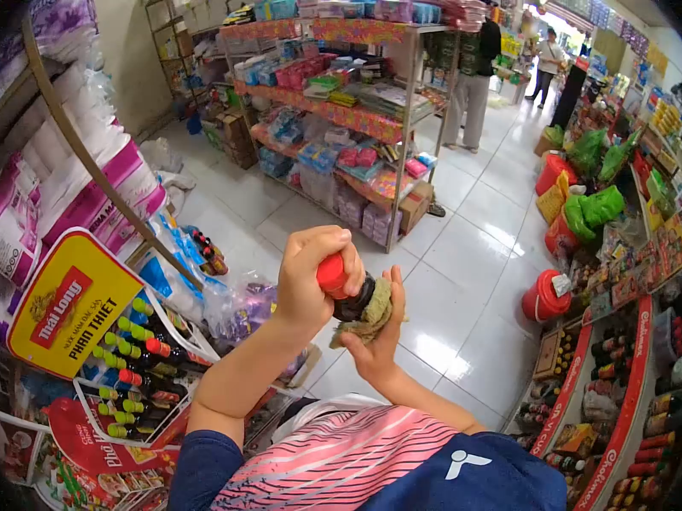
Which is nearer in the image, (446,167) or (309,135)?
(309,135)

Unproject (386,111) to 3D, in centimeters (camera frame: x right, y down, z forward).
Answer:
(16.4, -53.0, 84.9)

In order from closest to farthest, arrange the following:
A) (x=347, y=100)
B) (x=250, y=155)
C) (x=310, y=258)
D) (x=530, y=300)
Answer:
(x=310, y=258), (x=347, y=100), (x=530, y=300), (x=250, y=155)

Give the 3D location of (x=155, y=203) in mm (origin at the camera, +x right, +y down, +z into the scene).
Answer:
(-429, -121, 488)

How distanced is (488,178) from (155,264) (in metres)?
2.146

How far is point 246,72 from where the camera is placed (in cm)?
112.0

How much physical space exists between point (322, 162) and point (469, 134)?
1409 millimetres

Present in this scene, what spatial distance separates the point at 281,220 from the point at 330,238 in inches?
64.41

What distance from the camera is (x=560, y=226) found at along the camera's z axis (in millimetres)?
1265

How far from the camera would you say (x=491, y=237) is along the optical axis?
1532 mm

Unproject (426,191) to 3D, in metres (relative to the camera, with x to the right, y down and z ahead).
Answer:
(0.474, -0.358, 1.370)

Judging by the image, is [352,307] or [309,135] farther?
[309,135]

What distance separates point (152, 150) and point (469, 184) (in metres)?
2.619

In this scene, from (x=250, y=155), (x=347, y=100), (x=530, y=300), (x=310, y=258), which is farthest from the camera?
(x=250, y=155)

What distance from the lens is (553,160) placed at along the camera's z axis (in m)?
1.474

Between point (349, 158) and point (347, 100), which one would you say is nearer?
point (347, 100)

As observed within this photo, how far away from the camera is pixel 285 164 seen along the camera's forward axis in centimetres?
175.4

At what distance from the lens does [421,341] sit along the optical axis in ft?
4.242

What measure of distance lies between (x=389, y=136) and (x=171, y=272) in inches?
34.31

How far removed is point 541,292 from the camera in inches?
42.53

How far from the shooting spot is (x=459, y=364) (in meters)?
1.181

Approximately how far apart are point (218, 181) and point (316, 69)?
128.3cm

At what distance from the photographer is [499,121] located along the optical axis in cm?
220.2
